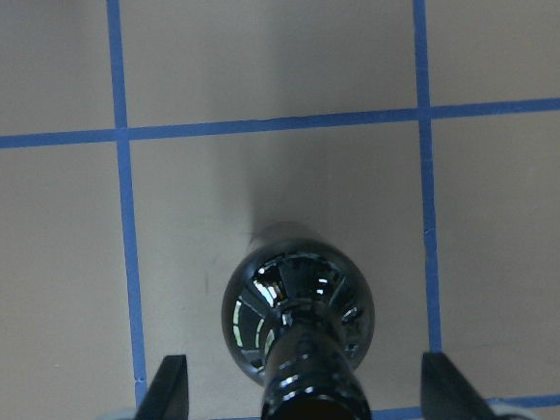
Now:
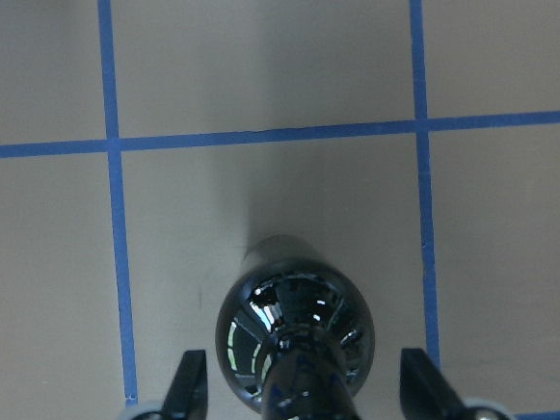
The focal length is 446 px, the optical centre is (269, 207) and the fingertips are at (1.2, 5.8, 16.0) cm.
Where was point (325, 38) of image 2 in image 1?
[329, 28]
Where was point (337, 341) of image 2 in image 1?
[338, 316]
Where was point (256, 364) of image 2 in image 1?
[260, 339]
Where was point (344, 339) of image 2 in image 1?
[345, 316]
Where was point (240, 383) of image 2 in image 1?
[246, 359]
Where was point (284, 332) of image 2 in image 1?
[286, 306]
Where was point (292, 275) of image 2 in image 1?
[295, 254]
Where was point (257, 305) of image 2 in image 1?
[261, 284]
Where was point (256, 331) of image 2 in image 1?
[260, 307]
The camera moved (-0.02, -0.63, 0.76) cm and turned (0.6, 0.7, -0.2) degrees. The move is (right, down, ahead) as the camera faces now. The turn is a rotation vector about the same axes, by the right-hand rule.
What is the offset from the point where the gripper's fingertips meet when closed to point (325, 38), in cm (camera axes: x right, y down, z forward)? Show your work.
Same point in image 1: (329, 28)
Lens distortion: small
Without the rotation = (329, 28) rotated by (-0.6, -0.7, 0.2) degrees = (324, 34)
Disparity in y = 34 - 38 = -4 px, too small to triangulate
Estimated depth ~ 34.7 cm
Right of the camera = (x - centre x) * depth / focal length = (325 - 269) * 34.7 / 446 = 4.4 cm
Down from the camera = (y - centre y) * depth / focal length = (38 - 207) * 34.7 / 446 = -13.1 cm
Offset = (right, down, depth) - fingertips = (4.4, -13.1, 34.7) - (1.2, 5.8, 16.0) = (3.2, -18.9, 18.7) cm
Would the fingertips close on that exact spot? no
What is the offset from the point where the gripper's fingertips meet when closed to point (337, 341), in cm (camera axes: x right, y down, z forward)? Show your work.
Same point in image 1: (338, 316)
Lens distortion: small
Without the rotation = (338, 316) rotated by (-0.6, -0.7, 0.2) degrees = (332, 321)
Disparity in y = 321 - 341 = -20 px
Pixels from centre = 321 - 207 = 114 px
Depth = (focal length * move down - pixels from centre * move ahead) / disparity = (446 * (-0.63) - 114 * 0.76) / (-20) = (-280.98 - 86.64) / (-20) = -367.62 / (-20) = 18.4 cm
Right of the camera = (x - centre x) * depth / focal length = (337 - 269) * 18.4 / 446 = 2.8 cm
Down from the camera = (y - centre y) * depth / focal length = (341 - 207) * 18.4 / 446 = 5.5 cm
Offset = (right, down, depth) - fingertips = (2.8, 5.5, 18.4) - (1.2, 5.8, 16.0) = (1.6, -0.3, 2.4) cm
Would the fingertips close on that exact spot? no
